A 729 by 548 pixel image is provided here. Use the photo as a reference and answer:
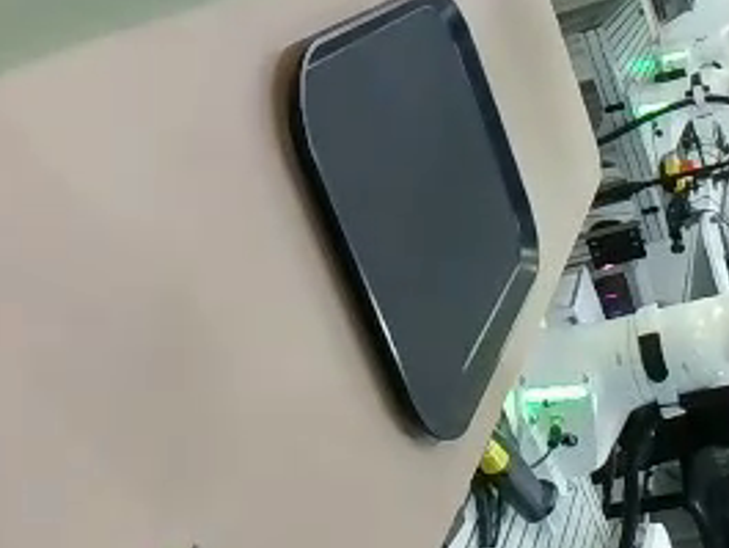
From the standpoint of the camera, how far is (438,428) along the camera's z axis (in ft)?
2.011

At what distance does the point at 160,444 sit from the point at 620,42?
7.771 feet

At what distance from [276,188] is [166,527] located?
0.200 m

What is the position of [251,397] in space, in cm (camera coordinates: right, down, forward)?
(-5.4, 5.8, 46.8)

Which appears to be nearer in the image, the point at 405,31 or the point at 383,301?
the point at 383,301

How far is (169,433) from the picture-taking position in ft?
1.341

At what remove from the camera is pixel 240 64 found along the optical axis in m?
0.518

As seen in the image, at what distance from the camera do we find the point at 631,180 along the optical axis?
2.463 m

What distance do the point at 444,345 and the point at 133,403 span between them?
1.005 feet

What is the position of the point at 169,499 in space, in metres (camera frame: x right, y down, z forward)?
(-0.081, 0.092, 0.398)

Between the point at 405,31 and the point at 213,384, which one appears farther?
the point at 405,31

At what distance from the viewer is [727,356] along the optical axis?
1.058 meters

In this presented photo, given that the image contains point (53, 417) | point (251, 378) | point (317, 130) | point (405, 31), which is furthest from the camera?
point (405, 31)

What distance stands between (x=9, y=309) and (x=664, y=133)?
2.387 meters

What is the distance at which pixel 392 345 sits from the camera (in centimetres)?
56.5

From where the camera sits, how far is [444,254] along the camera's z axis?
698 mm

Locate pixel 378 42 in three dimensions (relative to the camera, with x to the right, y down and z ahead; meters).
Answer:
(0.008, -0.158, 0.675)

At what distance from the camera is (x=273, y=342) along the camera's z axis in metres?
0.491

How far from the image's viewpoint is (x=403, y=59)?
708mm

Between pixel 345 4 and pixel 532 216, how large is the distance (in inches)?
11.33

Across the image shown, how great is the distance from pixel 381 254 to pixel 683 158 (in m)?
2.080

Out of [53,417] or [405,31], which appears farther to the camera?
[405,31]

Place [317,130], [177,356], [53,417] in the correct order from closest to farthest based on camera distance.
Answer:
[53,417], [177,356], [317,130]
